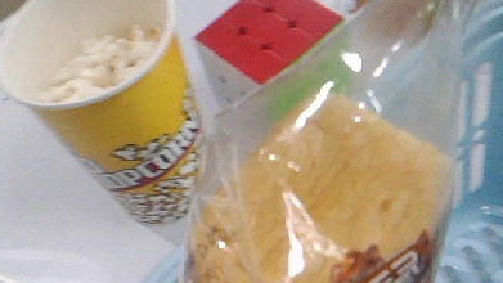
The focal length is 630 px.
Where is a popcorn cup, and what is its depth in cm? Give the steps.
Position in the image: (134, 134)
Endpoints: (69, 145), (175, 35)
Size in pixels = sqrt((175 - 69)^2 + (145 - 35)^2) = 153 px
Actual size ≈ 10.2 cm
Distance from the camera = focal length * actual size / size in pixels = 630 * 10.2 / 153 = 42.0 cm
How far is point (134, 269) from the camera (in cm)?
52.2
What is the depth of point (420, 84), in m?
0.162
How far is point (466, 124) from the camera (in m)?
0.412
